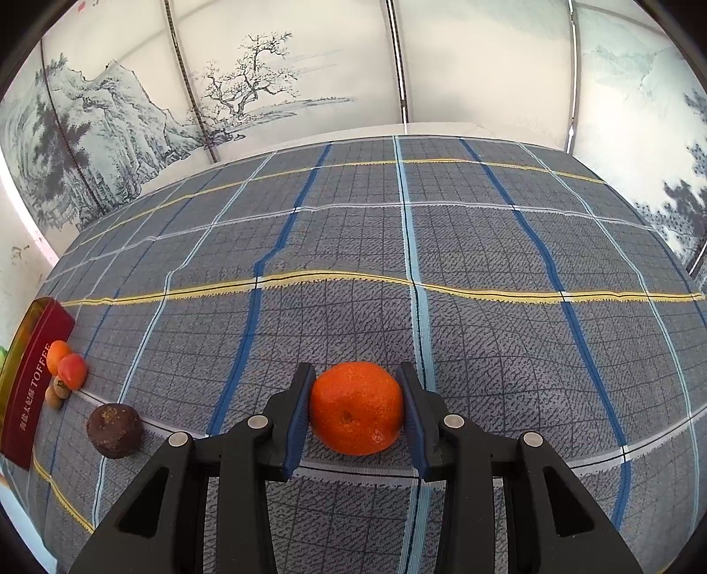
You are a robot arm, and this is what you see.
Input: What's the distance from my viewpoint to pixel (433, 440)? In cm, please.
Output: ~7.3 centimeters.
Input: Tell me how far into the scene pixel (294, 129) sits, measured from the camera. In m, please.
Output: ~0.538 meters.
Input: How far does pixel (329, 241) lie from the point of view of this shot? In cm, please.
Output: ~20.8 centimeters.
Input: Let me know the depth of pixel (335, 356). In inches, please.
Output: ~5.6 inches.
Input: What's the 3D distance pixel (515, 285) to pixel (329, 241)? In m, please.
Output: ~0.140 meters.
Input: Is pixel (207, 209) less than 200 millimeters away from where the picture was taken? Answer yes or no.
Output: No.
